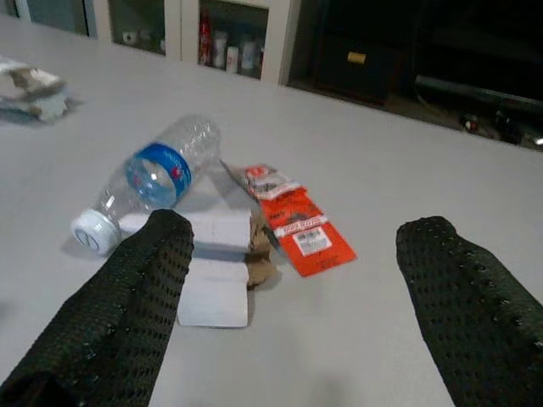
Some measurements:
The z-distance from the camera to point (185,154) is 28.9 centimeters.
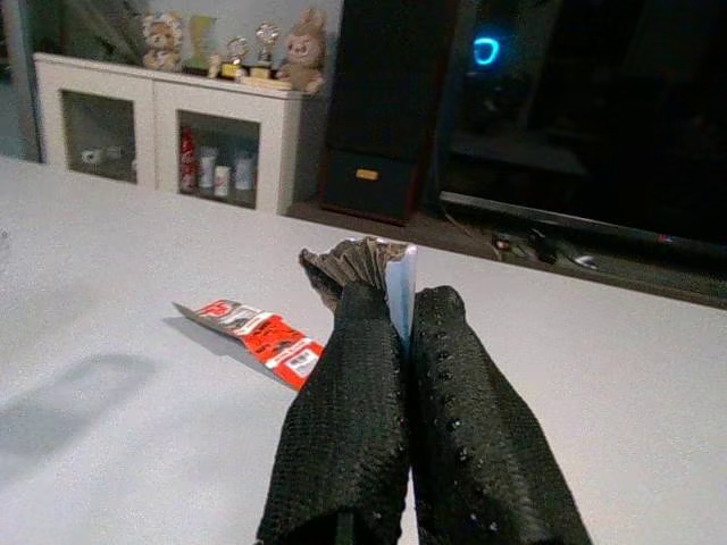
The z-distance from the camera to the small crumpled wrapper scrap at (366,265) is 9.7 centimeters.
